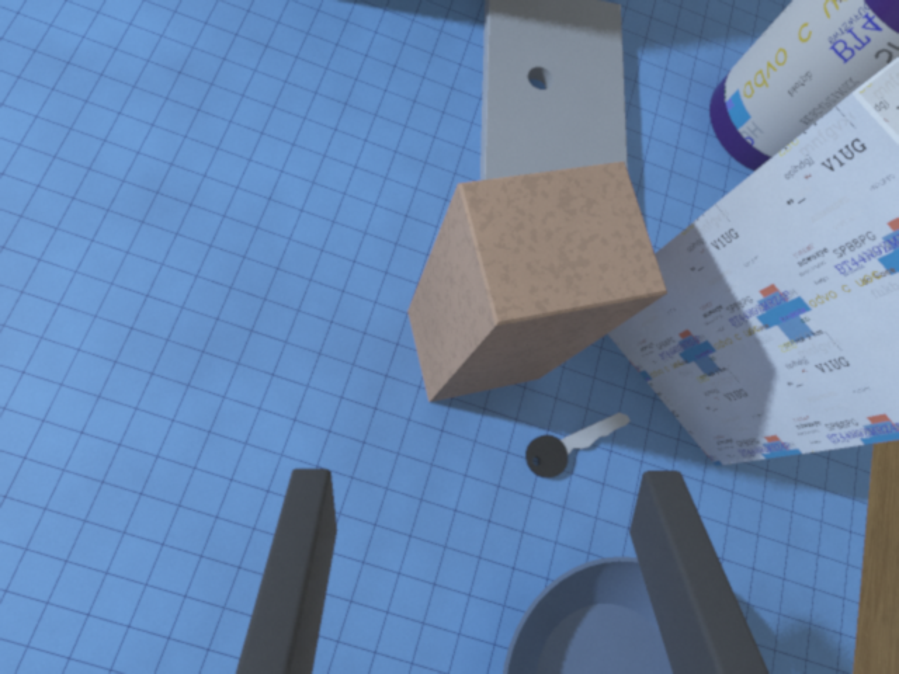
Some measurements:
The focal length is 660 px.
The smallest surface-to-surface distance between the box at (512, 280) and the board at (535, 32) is 3.9 centimeters.
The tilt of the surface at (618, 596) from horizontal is 42 degrees.
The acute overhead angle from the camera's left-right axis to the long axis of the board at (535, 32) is 88 degrees.
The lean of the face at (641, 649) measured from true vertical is 90 degrees.
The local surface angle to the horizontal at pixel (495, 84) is 2 degrees.
